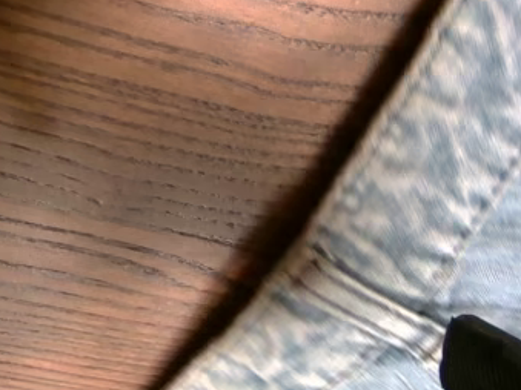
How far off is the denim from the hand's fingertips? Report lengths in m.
0.112 m

